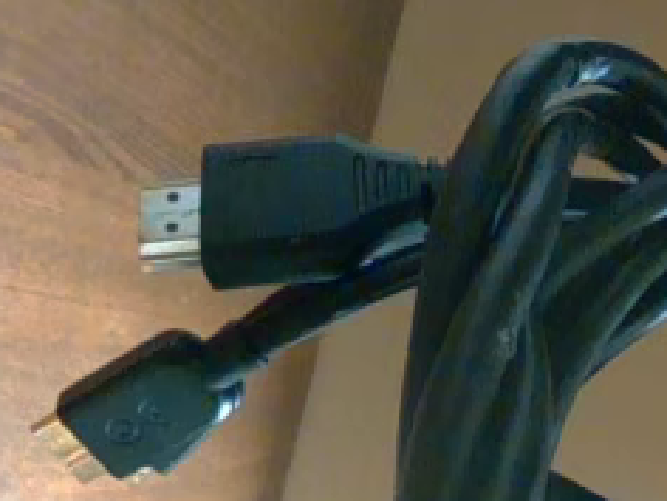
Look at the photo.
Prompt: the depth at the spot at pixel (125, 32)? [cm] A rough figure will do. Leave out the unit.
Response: 53

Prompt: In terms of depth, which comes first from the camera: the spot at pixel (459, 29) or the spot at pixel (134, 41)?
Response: spot at pixel (134, 41)

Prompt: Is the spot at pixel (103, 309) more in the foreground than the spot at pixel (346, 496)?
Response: Yes

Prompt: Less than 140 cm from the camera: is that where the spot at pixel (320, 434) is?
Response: Yes

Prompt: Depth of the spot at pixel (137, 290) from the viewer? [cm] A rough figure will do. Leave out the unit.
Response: 59

